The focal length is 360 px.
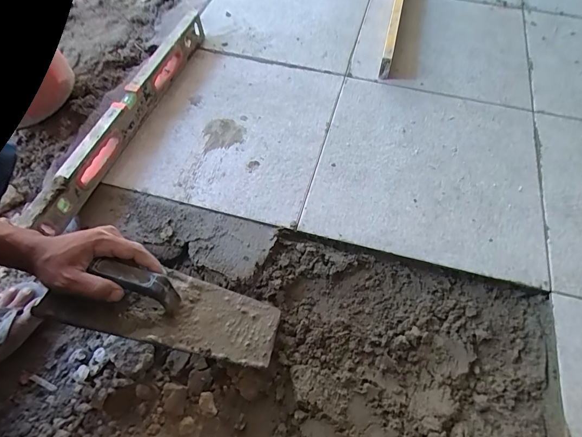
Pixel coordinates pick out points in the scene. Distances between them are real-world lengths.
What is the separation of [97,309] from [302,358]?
27.9 cm

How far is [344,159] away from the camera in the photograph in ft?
2.17

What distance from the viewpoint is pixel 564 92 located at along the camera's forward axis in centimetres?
76.3

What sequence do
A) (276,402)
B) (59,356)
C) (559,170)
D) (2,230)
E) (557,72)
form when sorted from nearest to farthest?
(2,230)
(276,402)
(59,356)
(559,170)
(557,72)

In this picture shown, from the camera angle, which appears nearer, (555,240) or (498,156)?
(555,240)

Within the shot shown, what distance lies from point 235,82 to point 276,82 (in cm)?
9.0

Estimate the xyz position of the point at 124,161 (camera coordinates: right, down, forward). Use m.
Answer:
(-0.310, -0.106, 0.686)

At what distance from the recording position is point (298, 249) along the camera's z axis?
0.59 meters

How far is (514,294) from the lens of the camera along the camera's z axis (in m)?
0.56

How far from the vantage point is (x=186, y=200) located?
0.63 m

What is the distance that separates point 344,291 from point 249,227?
7.39 inches

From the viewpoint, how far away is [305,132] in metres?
0.69

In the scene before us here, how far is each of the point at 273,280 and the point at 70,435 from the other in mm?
337

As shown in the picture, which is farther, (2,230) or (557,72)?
(557,72)

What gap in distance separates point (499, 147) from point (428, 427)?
518 millimetres

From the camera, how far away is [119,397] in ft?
1.75

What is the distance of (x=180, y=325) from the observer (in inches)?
19.08

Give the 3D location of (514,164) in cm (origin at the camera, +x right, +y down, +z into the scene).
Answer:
(43.1, -10.3, 66.4)

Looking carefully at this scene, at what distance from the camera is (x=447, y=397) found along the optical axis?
48.4 centimetres

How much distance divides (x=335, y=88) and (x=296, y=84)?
8.6cm

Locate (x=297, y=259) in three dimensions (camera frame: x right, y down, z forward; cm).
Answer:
(1.1, 6.7, 58.6)

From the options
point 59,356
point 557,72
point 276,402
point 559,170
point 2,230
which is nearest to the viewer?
point 2,230

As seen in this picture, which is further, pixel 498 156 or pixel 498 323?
pixel 498 156
